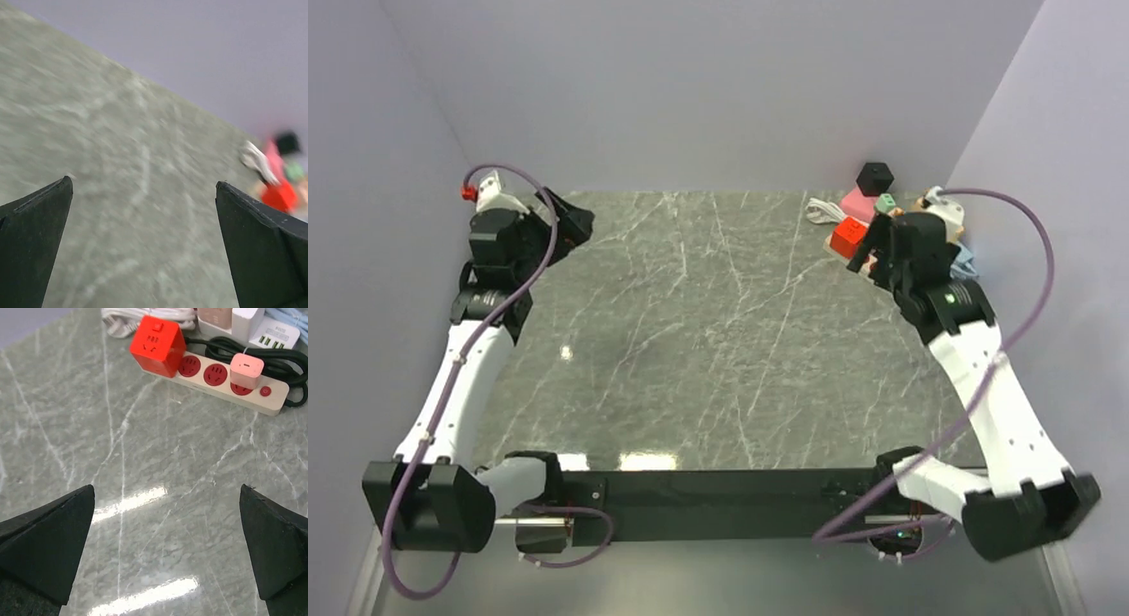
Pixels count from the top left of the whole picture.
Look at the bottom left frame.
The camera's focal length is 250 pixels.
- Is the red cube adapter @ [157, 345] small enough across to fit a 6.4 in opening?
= Yes.
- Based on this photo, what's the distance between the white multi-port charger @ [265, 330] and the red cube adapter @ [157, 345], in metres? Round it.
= 0.17
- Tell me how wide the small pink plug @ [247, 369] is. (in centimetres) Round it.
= 4
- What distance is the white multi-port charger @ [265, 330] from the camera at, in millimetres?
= 385
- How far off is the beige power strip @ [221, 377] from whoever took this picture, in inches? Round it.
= 15
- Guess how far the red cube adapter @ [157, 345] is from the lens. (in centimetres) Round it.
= 35
